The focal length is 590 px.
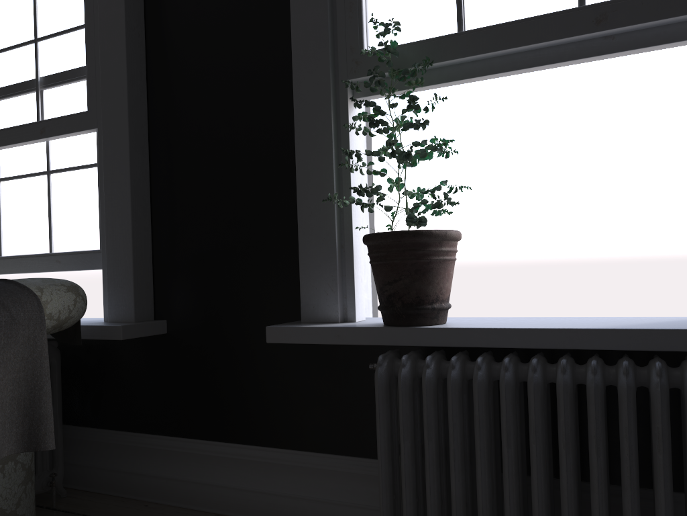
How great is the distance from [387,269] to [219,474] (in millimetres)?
1405

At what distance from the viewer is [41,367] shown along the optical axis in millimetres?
1954

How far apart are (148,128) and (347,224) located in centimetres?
129

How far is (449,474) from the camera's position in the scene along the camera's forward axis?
2169 millimetres

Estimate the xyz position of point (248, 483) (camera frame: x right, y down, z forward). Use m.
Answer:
(-0.44, 0.99, 2.76)

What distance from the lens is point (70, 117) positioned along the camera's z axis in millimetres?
3121

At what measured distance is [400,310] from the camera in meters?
2.13

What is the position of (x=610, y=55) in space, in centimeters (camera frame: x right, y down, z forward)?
(93, -75, 207)

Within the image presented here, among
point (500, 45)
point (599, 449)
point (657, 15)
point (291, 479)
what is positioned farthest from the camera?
point (291, 479)

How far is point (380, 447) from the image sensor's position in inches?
81.7

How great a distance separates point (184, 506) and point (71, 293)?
4.29 ft

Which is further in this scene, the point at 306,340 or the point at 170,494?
the point at 170,494

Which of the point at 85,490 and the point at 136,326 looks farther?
the point at 85,490

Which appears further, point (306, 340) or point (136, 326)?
point (136, 326)

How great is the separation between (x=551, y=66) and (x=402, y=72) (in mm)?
538

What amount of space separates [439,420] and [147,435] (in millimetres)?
1674

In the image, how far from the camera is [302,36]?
8.16 feet

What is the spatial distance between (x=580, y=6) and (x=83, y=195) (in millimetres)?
2547

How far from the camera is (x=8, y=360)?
6.13 feet

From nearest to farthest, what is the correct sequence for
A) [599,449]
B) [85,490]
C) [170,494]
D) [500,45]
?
1. [599,449]
2. [500,45]
3. [170,494]
4. [85,490]

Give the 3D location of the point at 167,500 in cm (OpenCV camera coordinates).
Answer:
(-87, 114, 295)

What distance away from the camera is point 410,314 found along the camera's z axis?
2.13 m

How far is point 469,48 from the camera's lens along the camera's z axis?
2.21 meters
